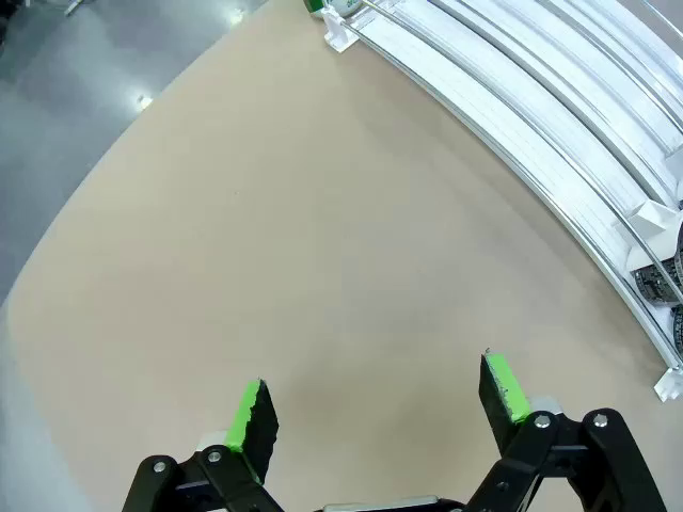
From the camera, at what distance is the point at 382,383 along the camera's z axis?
0.24 meters

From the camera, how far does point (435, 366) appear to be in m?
0.24

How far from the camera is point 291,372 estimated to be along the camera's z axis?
254mm

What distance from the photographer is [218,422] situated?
26.1 centimetres

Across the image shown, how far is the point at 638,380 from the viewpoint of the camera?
8.07 inches

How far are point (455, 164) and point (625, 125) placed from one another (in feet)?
0.47

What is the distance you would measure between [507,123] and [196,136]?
239 mm

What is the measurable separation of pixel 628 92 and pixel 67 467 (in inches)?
24.51

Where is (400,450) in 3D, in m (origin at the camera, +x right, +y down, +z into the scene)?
(0.040, 0.126, 0.234)

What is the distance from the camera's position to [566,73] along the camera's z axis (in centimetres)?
23.3

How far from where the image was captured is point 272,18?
0.29 m

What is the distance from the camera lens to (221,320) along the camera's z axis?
0.882 feet

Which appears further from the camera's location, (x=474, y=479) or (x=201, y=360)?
(x=201, y=360)

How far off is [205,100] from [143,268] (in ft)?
0.49

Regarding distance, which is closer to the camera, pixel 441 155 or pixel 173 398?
pixel 441 155

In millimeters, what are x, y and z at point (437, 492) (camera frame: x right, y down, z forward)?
(65, 158, 225)

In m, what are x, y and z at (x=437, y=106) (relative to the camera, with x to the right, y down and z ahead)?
(0.068, -0.110, 0.255)

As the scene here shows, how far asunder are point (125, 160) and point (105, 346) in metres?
0.17

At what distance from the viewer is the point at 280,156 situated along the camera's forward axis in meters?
0.27

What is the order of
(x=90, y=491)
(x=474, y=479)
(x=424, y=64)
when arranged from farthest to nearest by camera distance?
(x=90, y=491) > (x=424, y=64) > (x=474, y=479)

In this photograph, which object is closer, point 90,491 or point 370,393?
point 370,393

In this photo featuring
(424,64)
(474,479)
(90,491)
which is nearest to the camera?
(474,479)

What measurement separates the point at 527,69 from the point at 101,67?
1.84 metres
